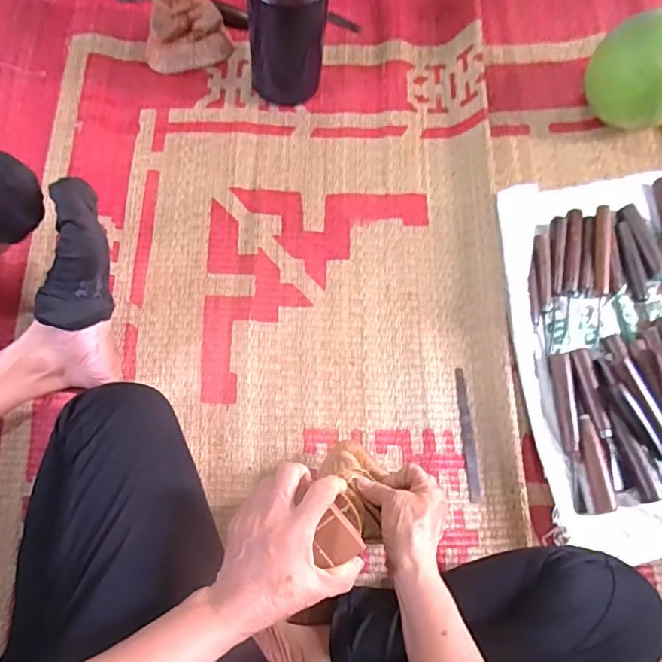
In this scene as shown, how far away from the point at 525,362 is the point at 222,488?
39.4 cm

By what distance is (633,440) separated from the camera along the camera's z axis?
648 millimetres

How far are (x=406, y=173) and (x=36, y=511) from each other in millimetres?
616

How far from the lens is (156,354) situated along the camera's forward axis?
2.125ft

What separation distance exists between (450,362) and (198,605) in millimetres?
423

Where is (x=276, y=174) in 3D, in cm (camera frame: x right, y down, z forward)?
(-7.8, -20.4, 76.1)

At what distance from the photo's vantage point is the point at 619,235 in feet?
2.43

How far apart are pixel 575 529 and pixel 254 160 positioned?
0.61 meters

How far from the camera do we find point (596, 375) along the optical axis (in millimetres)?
669

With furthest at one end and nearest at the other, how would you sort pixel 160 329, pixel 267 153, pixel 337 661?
pixel 267 153, pixel 160 329, pixel 337 661

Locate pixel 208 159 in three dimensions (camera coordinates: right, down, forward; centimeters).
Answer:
(-17.0, -22.7, 75.9)

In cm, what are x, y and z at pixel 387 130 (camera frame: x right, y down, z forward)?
(7.2, -26.7, 79.7)

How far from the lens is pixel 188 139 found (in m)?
0.77

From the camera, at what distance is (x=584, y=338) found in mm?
704

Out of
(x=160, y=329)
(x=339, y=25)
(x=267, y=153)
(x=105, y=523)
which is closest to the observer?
(x=105, y=523)

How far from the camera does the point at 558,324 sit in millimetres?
704

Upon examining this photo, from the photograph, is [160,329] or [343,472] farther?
[160,329]

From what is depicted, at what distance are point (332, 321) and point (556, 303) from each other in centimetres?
28.2

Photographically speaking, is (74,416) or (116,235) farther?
(116,235)

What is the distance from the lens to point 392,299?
706 mm

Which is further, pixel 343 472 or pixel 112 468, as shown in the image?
pixel 343 472

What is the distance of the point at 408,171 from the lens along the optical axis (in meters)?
0.78

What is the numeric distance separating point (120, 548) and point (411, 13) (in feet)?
2.70
